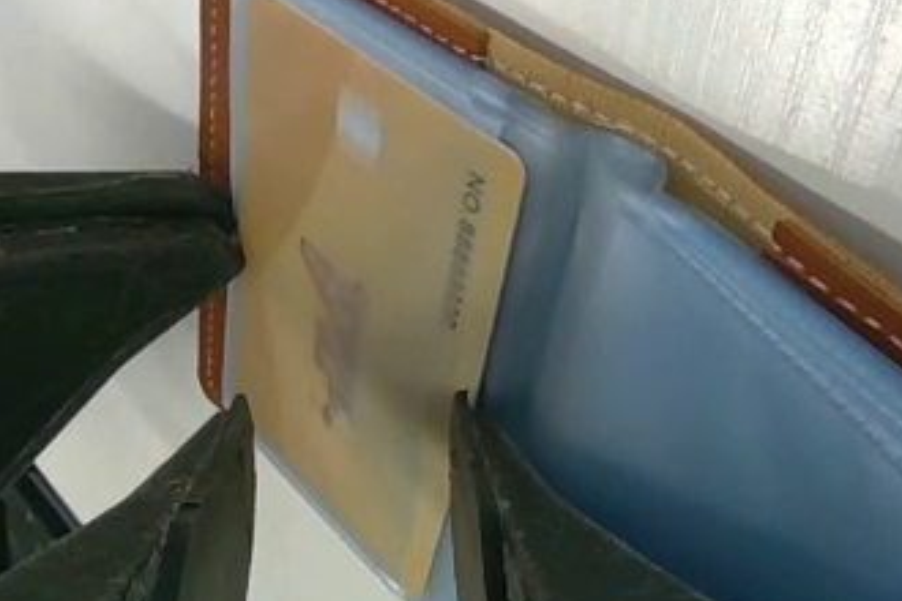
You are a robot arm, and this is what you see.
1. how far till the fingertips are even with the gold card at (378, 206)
Approximately 2.0cm
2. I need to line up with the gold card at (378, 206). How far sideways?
Right 0.4cm
